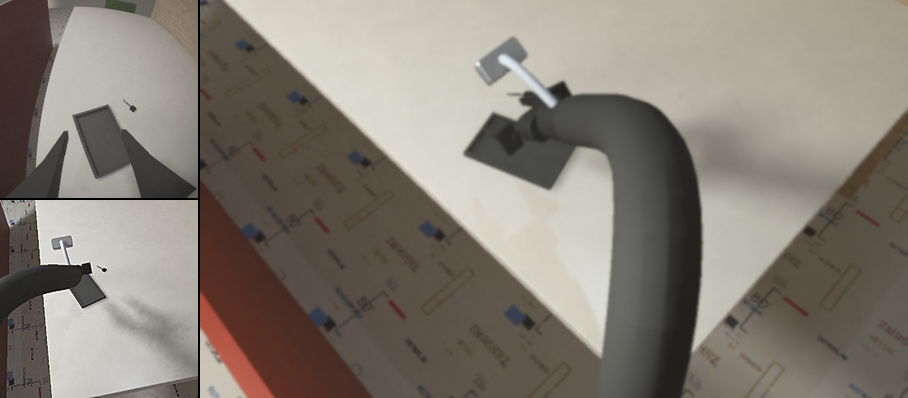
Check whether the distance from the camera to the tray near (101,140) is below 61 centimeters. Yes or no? Yes
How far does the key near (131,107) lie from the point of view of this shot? ~35.0 centimeters
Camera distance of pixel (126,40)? ~60.0 centimeters
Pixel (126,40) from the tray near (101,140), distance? ~58.3 centimeters
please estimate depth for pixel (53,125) ~28.7 centimeters
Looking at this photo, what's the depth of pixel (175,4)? ~66.5 centimeters
